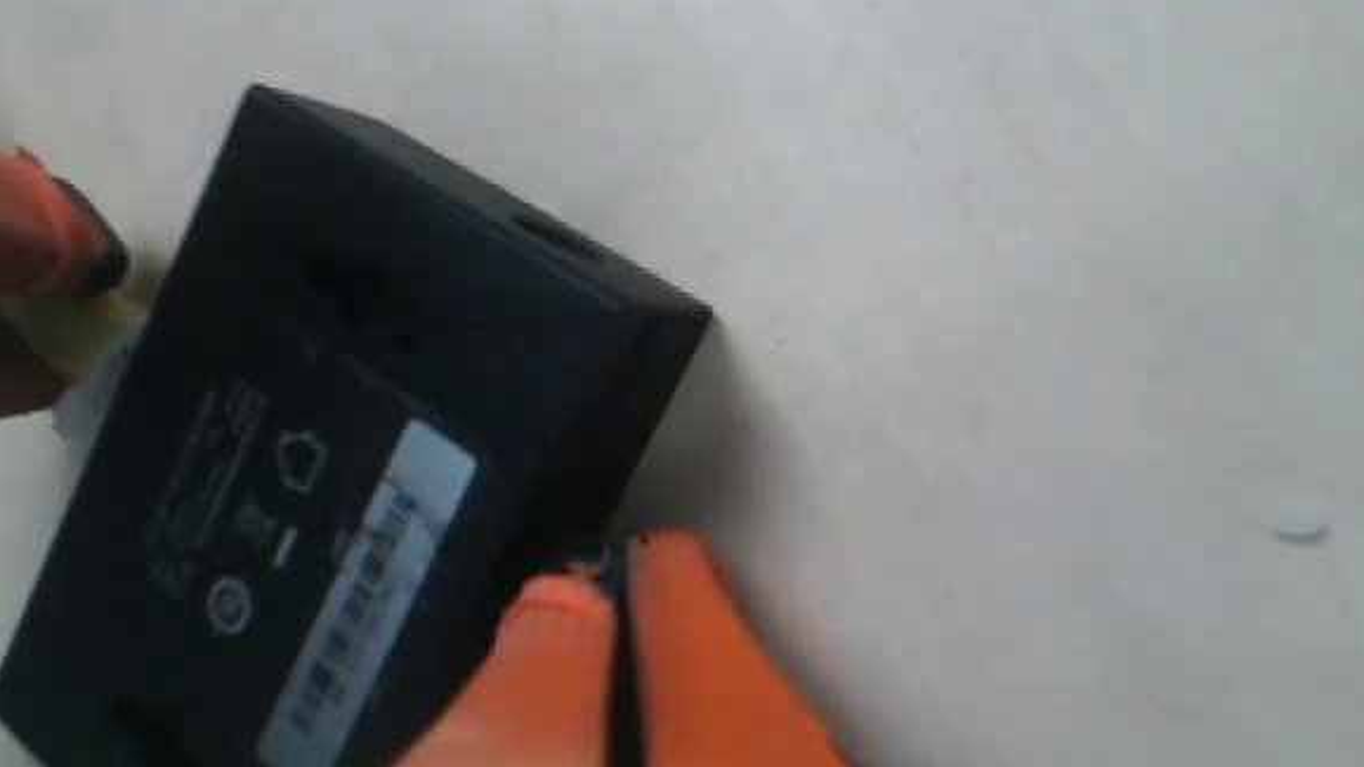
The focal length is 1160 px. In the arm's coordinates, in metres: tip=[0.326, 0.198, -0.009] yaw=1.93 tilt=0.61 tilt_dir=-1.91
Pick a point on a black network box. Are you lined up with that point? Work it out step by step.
Black network box: at (397, 388)
Where the gripper would land if it went straight down: (658, 602)
Offset right in the image ≈ -0.016 m
Offset up in the image ≈ 0.023 m
Image right, in the arm's axes = (cos(yaw), sin(yaw)) = (cos(1.93), sin(1.93)) = (-0.352, 0.936)
Image up, in the arm's axes = (-sin(yaw), cos(yaw)) = (-0.936, -0.352)
Move = offset right * image right + offset up * image up = -0.016 * (-0.352, 0.936) + 0.023 * (-0.936, -0.352) = (-0.016, -0.023) m
Target = tip + move = (0.326, 0.198) + (-0.016, -0.023) = (0.310, 0.175) m
Distance to move = sqrt((-0.016)^2 + (-0.023)^2) = 0.028 m
Lined up (within 0.02 m)? 0.028 >= 0.02, so no
